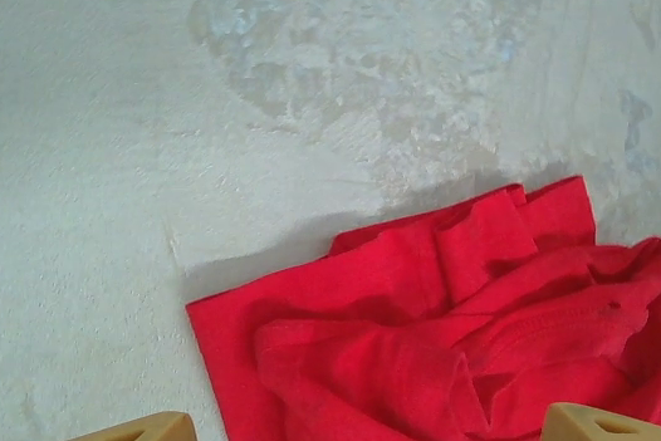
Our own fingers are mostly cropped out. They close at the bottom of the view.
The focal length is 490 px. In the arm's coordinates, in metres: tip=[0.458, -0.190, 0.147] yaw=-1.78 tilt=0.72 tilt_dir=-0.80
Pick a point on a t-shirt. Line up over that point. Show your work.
T-shirt: at (468, 377)
Spot straight below the gripper: (236, 364)
Error right in the picture ~ 0.091 m
Error up in the picture ~ -0.006 m
Picture right, in the arm's axes = (cos(yaw), sin(yaw)) = (cos(-1.78), sin(-1.78)) = (-0.208, -0.978)
Picture up, in the arm's axes = (-sin(yaw), cos(yaw)) = (0.978, -0.208)
Move = error right * picture right + error up * picture up = 0.091 * (-0.208, -0.978) + (-0.006) * (0.978, -0.208) = (-0.025, -0.088) m
Target = tip + move = (0.458, -0.190) + (-0.025, -0.088) = (0.433, -0.278) m
Length of the move = sqrt((-0.025)**2 + (-0.088)**2) = 0.091 m
Lined up before the move (within 0.02 m)? 0.091 >= 0.02, so no
